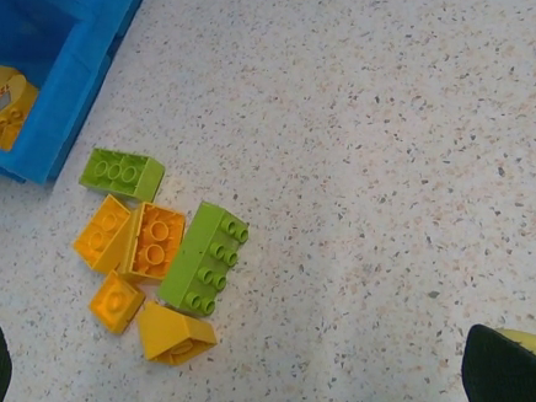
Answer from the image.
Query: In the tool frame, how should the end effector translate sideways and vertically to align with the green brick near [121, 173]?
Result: 8.6 centimetres left, 8.6 centimetres down
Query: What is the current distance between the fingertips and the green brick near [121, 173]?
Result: 27.7 centimetres
